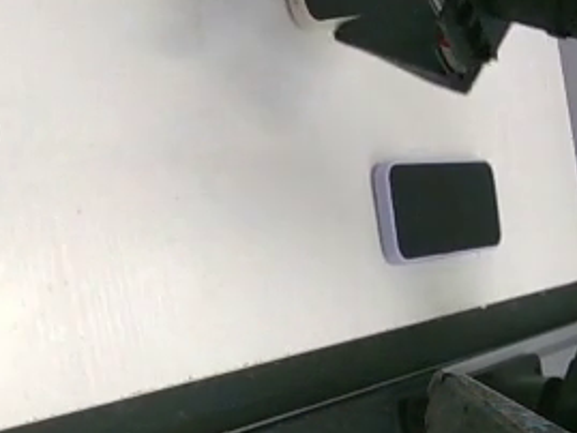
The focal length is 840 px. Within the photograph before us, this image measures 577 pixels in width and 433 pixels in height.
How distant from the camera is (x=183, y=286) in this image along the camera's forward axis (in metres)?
0.475

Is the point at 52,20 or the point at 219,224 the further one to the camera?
the point at 219,224

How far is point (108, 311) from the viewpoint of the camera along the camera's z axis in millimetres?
434

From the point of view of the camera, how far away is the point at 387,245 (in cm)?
61.8

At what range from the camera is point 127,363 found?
439mm

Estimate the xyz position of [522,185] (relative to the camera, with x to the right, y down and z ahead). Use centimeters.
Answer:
(20.7, -2.6, 78.8)

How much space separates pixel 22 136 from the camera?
1.353ft

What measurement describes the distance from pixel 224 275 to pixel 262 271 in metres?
0.033

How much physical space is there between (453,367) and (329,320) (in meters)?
0.149

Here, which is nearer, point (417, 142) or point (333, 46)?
point (333, 46)

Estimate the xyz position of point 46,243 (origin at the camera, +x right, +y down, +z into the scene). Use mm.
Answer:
(-122, 13, 413)

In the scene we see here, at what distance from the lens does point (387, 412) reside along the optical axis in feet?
1.932

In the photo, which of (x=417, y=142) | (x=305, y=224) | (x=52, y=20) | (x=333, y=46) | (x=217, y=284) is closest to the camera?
(x=52, y=20)

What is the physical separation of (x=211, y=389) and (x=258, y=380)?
0.039 meters

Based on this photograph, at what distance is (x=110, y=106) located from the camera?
0.456 m

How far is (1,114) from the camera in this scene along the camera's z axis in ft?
1.329

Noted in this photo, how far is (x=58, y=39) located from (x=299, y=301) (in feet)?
0.730

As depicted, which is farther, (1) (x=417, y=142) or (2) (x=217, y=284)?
(1) (x=417, y=142)

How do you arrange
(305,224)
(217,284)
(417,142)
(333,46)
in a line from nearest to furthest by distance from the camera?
(217,284) → (305,224) → (333,46) → (417,142)

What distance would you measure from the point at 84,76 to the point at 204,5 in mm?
108

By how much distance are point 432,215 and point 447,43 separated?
226mm

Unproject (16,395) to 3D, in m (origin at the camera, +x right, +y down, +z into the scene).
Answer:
(-0.131, 0.086, 0.387)

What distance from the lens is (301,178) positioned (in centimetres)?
56.5
